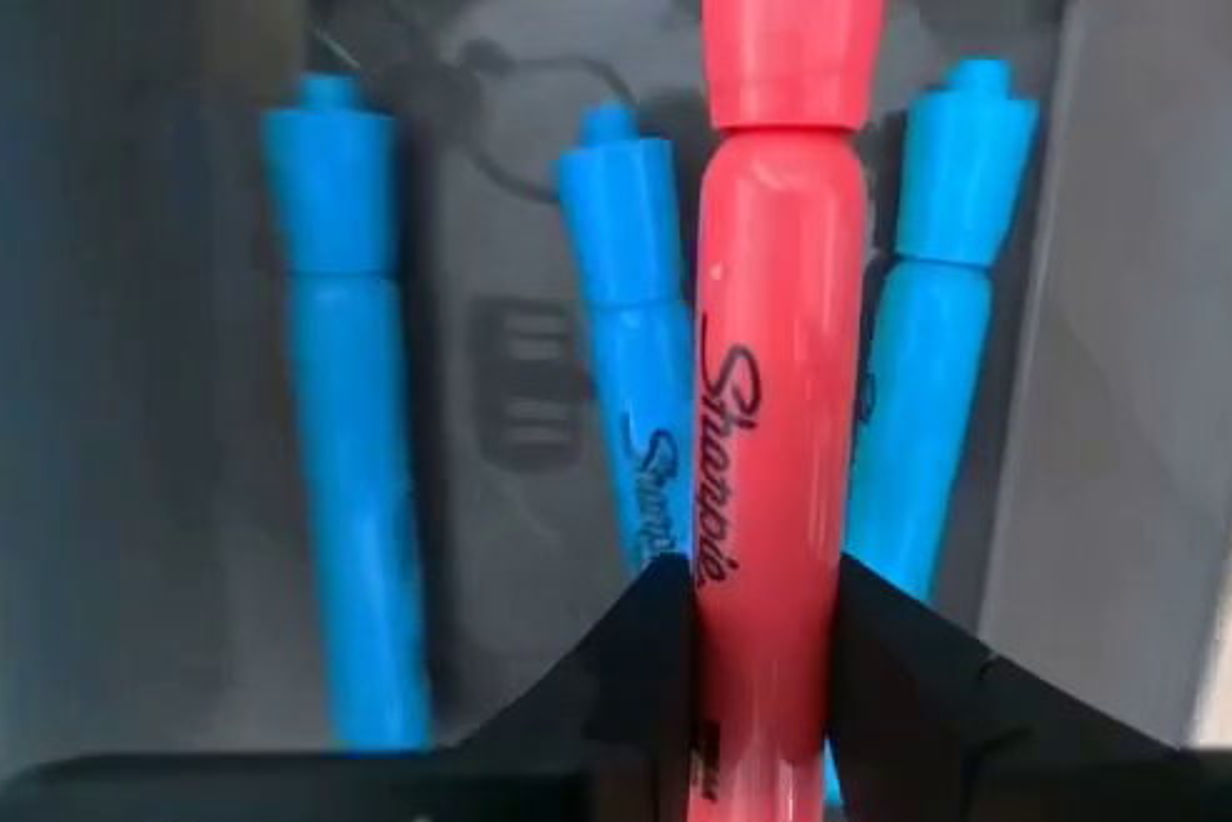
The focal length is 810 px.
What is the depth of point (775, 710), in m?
0.088
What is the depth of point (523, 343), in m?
0.144
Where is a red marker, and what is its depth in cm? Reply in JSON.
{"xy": [793, 48], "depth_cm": 7.5}
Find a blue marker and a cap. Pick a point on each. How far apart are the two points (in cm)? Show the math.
Blue marker: pixel (326, 138), depth ≈ 12.2 cm
Cap: pixel (970, 123), depth ≈ 11.8 cm
Difference in the image plane ≈ 9.6 cm
Depth difference = 12.2 - 11.8 = 0.4 cm
Total distance = sqrt(difference in the image plane^2 + depth difference^2) = sqrt(9.6^2 + 0.4^2) = 9.6 cm
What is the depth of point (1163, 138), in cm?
13.4
